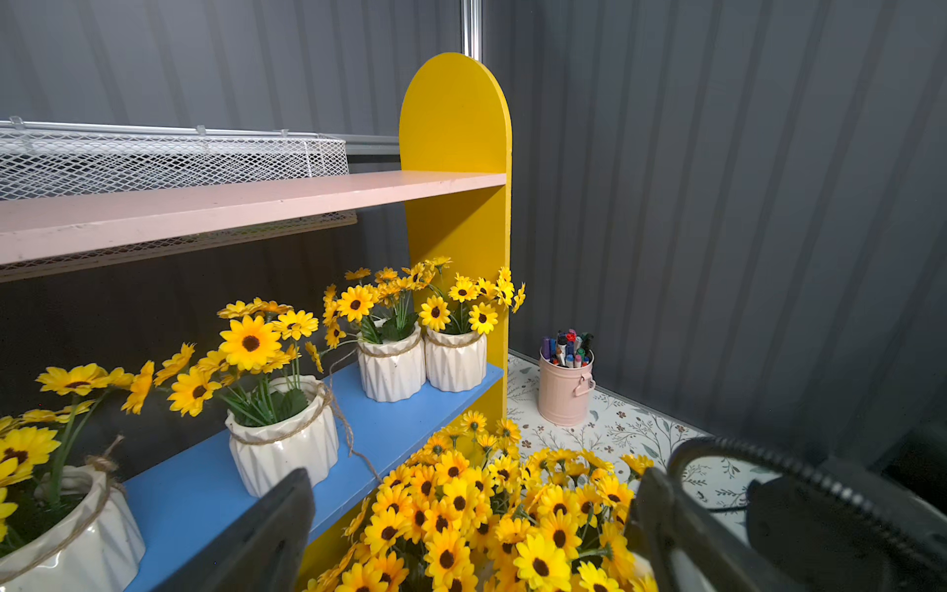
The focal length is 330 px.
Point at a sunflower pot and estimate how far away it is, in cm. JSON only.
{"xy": [392, 373], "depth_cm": 43.1}
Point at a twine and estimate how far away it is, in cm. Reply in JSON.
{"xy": [100, 463], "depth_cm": 25.1}
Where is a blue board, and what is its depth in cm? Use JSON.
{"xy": [189, 496], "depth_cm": 32.6}
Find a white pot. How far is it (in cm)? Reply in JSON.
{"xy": [307, 449], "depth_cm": 31.8}
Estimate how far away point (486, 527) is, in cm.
28.6
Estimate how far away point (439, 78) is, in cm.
43.3
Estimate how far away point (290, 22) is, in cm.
48.0
